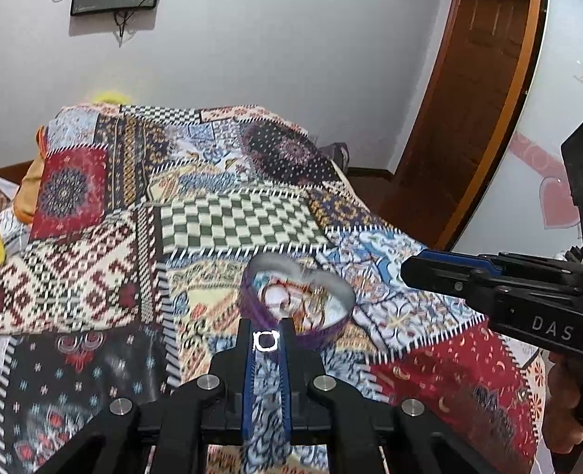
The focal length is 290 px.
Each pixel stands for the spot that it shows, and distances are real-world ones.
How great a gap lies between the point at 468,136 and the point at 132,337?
2037 mm

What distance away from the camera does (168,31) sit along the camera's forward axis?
0.99 metres

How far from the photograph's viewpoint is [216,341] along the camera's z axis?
19.5cm

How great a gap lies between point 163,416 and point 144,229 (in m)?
0.27

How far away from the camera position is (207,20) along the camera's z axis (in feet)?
3.39

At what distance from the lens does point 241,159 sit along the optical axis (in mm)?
663

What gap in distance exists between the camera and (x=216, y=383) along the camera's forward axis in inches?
2.89

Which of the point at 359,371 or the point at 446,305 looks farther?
the point at 446,305

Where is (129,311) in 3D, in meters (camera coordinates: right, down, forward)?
(-0.140, 0.064, 0.212)

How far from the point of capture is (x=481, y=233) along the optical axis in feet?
3.57

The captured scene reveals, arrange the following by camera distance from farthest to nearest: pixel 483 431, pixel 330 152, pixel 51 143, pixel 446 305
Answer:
1. pixel 330 152
2. pixel 51 143
3. pixel 446 305
4. pixel 483 431

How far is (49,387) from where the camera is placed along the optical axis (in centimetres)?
12.0

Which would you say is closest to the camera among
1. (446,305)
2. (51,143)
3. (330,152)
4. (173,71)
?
(446,305)

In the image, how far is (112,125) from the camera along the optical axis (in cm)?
52.3

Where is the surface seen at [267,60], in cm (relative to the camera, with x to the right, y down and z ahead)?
(-10.8, -95.6, 131.9)

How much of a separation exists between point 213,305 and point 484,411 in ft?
0.94

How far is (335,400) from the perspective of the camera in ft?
0.23

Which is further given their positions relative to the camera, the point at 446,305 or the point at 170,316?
the point at 446,305

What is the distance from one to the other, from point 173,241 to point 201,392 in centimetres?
23.2

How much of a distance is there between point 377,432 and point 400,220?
1.99 metres

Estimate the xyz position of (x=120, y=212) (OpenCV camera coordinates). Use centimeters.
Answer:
(-31.3, -5.0, 45.6)

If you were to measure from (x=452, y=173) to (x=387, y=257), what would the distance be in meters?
1.72

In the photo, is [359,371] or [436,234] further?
[436,234]
